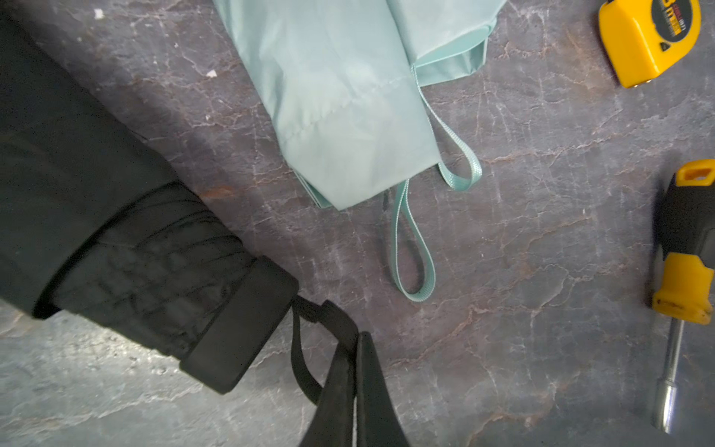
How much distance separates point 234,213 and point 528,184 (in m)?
0.187

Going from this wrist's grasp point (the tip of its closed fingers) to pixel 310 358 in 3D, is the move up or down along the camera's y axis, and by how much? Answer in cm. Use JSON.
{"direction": "down", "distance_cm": 2.1}

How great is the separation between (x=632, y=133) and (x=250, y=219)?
28.3 centimetres

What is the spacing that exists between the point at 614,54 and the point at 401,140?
0.196 meters

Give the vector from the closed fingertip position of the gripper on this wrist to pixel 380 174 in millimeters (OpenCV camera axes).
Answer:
(12, -68, 15)

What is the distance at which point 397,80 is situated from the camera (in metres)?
0.110

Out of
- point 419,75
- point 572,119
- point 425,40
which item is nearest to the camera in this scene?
point 425,40

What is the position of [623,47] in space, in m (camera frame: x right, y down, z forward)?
(0.189, -0.109, 0.173)

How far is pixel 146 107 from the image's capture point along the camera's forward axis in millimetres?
122

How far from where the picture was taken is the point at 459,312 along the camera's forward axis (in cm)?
15.6

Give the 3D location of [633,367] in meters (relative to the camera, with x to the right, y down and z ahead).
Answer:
(0.211, 0.105, 0.187)

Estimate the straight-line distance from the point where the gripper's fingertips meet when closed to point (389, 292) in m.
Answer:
0.057

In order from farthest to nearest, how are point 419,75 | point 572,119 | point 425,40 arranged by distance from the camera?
point 572,119
point 419,75
point 425,40

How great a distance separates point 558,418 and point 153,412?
0.807ft

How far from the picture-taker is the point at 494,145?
16.5 cm

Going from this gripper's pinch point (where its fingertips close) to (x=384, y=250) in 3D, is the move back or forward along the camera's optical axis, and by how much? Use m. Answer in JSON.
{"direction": "forward", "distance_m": 0.052}

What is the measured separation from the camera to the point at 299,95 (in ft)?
0.344

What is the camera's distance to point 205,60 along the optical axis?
0.128m

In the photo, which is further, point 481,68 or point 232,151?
point 481,68

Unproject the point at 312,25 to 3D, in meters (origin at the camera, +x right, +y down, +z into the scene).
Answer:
(-0.016, -0.072, 0.102)

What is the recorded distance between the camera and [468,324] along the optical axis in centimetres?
15.8

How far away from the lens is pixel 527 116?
0.171 m

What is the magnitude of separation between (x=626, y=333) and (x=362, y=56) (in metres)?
0.260

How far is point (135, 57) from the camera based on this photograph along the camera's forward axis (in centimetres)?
12.1

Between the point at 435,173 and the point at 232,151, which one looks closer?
the point at 232,151

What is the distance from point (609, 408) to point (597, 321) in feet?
0.198

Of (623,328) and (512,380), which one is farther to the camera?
(623,328)
